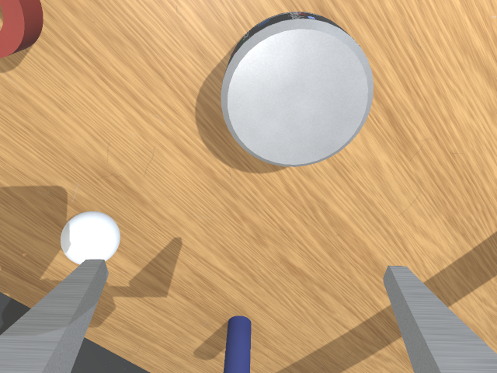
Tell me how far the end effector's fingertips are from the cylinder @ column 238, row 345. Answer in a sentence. The separation between the fingertips and the cylinder @ column 238, row 345 measures 26.3 cm.
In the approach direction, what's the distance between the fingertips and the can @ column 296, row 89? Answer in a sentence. Looking down the gripper's axis, the fingertips are behind the can @ column 296, row 89 by 11.3 cm.
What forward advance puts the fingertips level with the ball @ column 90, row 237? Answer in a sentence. The approach-axis offset between the TCP and the ball @ column 90, row 237 is 11.3 cm.
